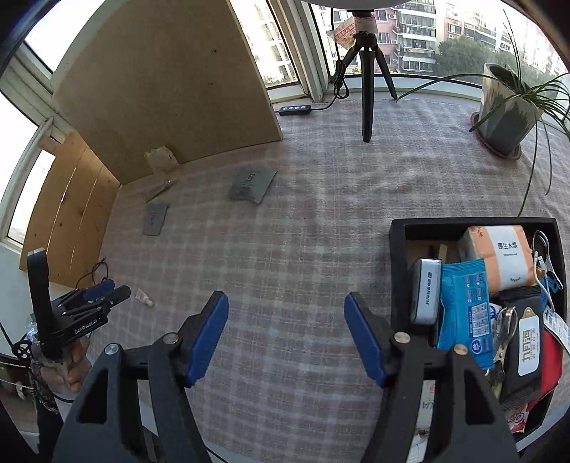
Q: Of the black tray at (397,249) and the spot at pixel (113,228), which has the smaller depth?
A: the black tray at (397,249)
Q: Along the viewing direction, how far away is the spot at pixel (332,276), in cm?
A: 25.8 centimeters
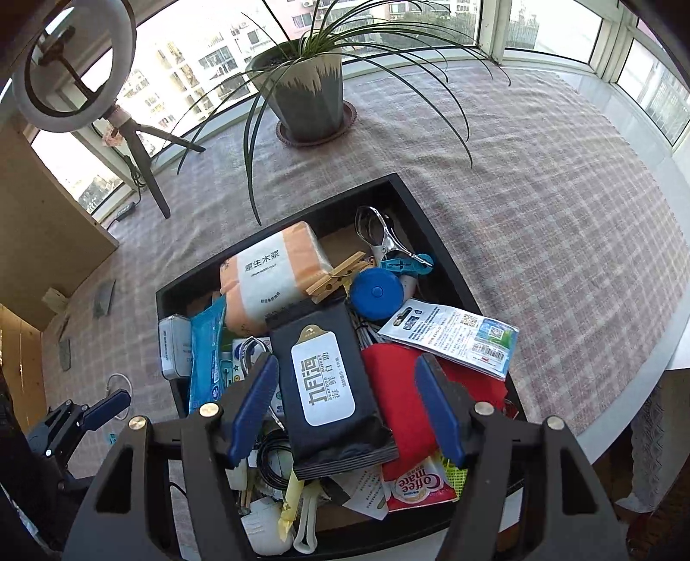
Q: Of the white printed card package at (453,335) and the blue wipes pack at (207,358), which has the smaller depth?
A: the white printed card package
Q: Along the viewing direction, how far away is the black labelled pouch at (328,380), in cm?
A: 17.8 centimeters
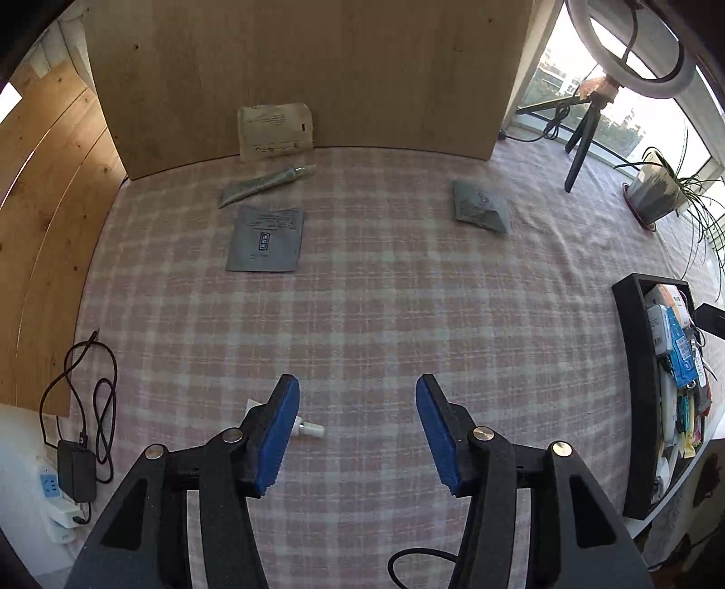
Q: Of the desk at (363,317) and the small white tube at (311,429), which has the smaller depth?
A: the small white tube
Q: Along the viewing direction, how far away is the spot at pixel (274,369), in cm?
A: 20.5 centimeters
